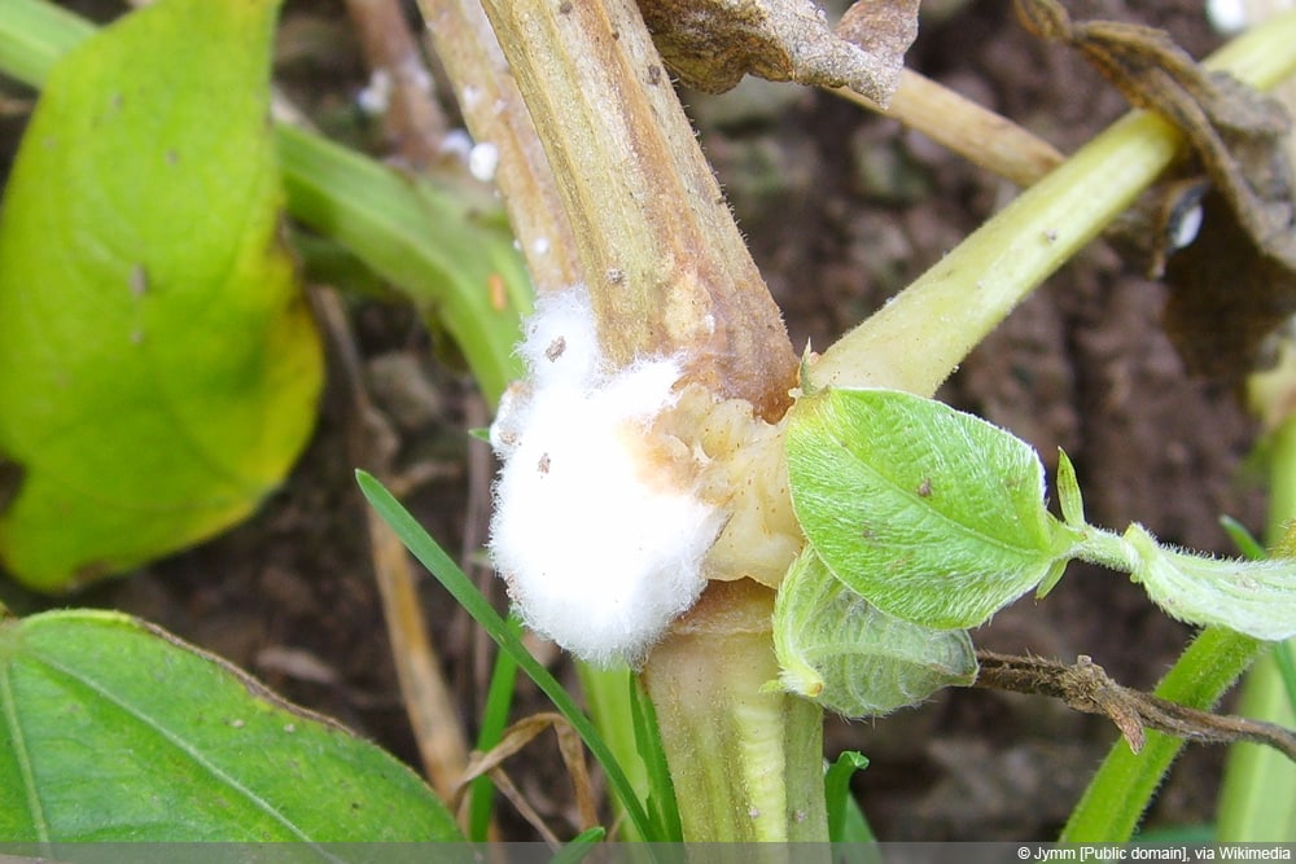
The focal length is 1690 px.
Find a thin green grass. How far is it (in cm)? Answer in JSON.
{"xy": [503, 639], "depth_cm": 12.6}
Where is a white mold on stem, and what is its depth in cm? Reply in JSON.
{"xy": [596, 492], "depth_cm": 11.3}
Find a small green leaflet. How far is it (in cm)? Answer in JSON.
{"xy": [919, 504], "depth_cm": 10.3}
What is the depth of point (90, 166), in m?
0.157
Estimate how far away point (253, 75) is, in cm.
15.7
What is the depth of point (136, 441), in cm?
16.9
